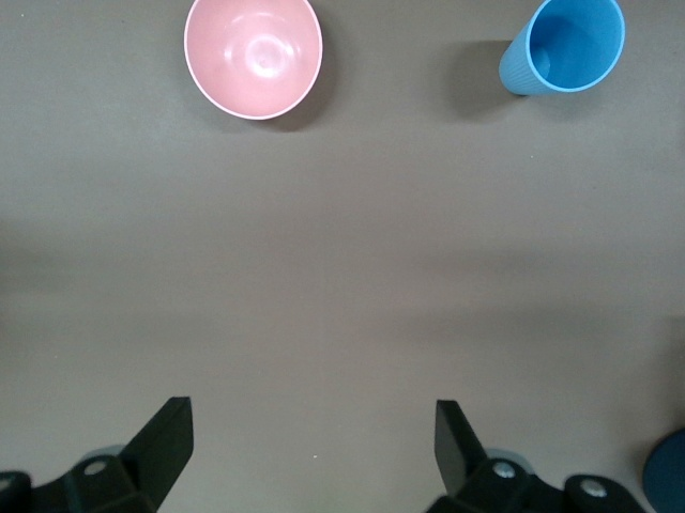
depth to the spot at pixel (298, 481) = 577 millimeters
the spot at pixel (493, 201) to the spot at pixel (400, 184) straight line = 111 millimeters
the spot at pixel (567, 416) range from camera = 547 millimeters
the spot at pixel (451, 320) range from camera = 518 millimeters
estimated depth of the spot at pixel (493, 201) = 484 millimeters
